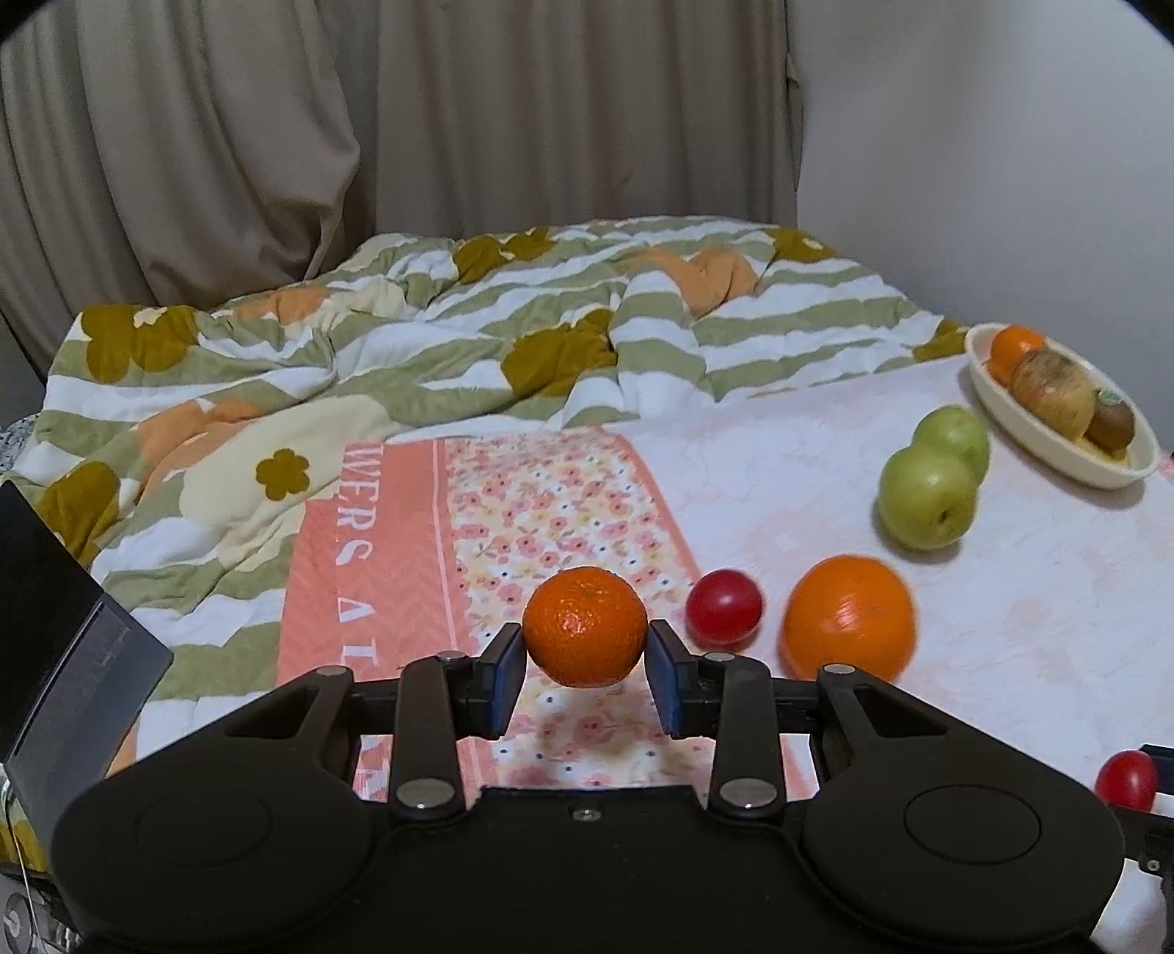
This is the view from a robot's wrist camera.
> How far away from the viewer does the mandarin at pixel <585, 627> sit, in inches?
Estimated at 5.3 in.
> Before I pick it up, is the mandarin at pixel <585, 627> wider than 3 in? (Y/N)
N
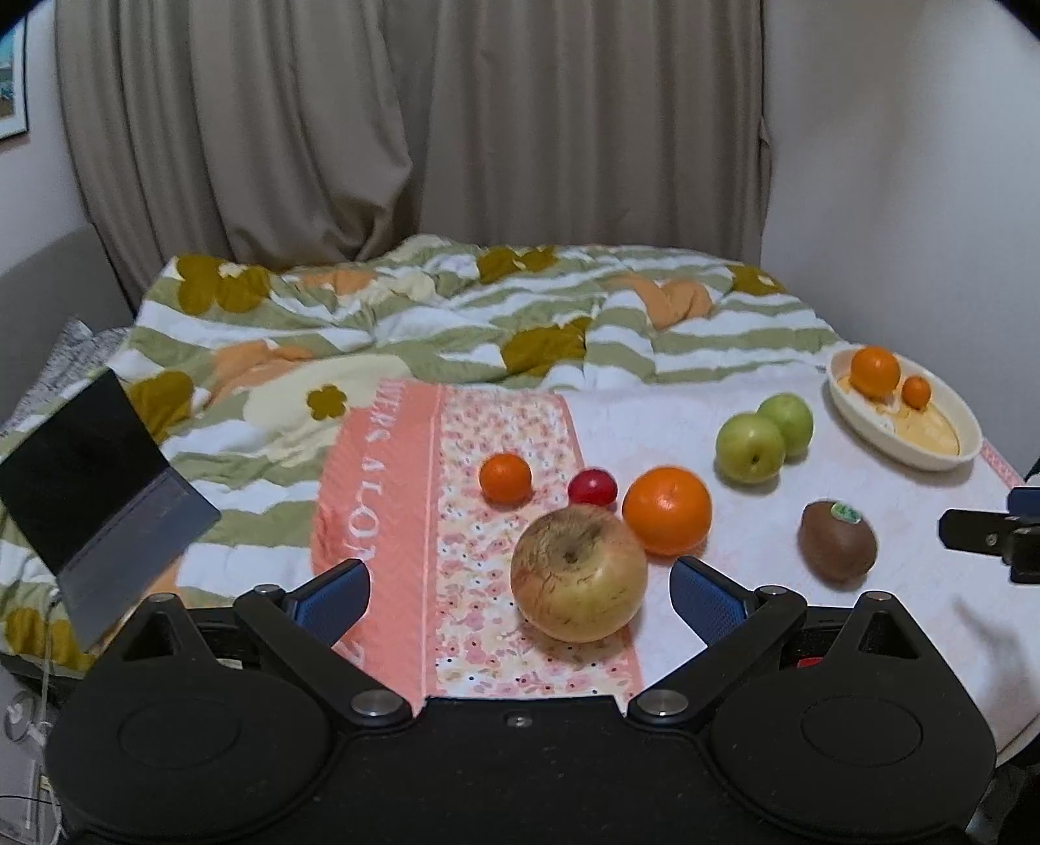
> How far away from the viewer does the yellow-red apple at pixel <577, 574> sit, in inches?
Estimated at 8.9 in.
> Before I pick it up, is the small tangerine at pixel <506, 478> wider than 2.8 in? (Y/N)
N
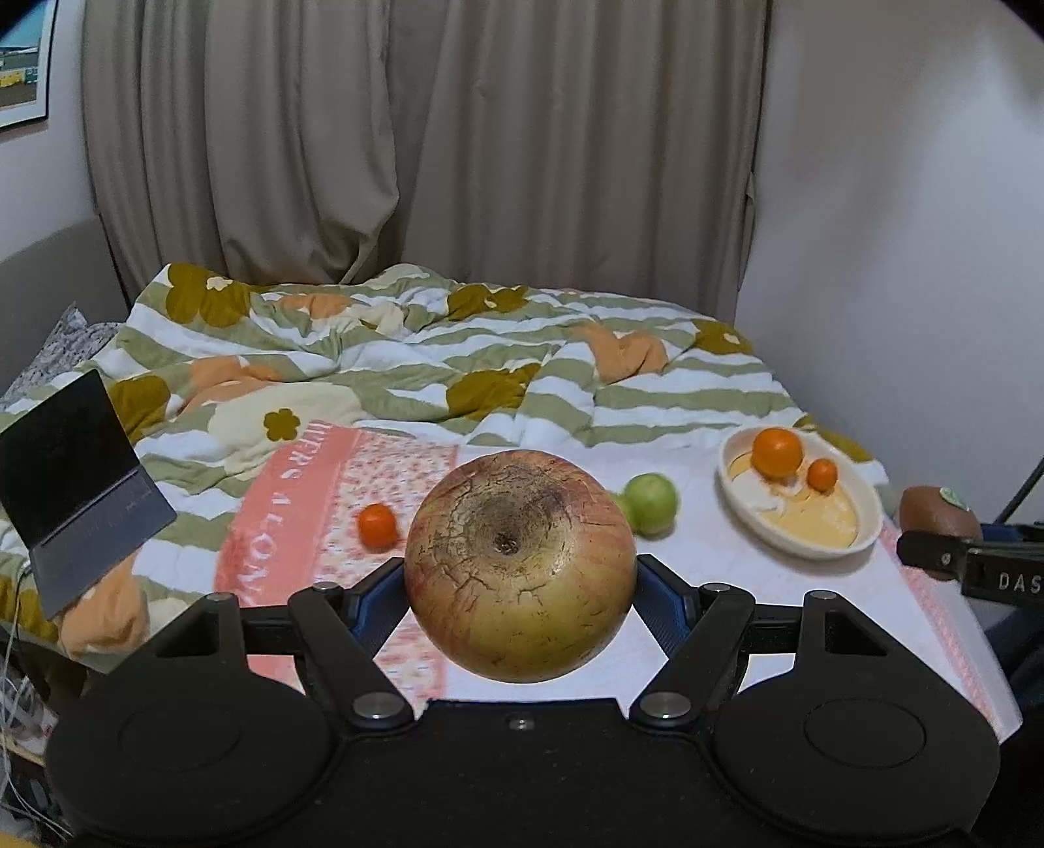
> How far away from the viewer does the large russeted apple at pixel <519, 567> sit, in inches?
Estimated at 4.7 in.
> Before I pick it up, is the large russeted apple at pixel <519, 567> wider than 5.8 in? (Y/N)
N
